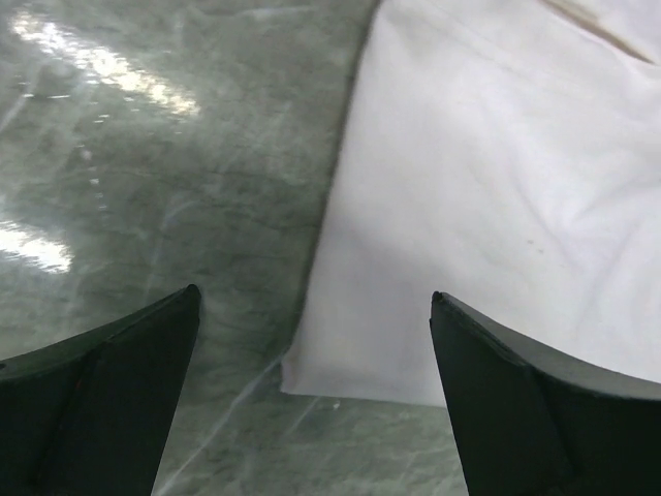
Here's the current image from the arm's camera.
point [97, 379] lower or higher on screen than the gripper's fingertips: Lower.
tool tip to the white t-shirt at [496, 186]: 4 inches.
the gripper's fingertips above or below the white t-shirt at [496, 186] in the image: Below.
